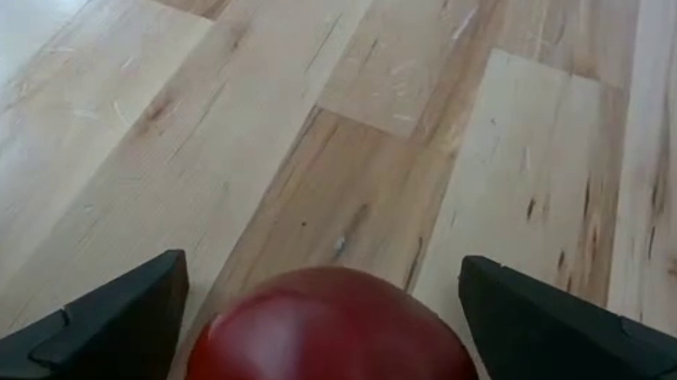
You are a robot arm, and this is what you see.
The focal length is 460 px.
depth reading for the red fruit at <334, 369> ... 0.07 m
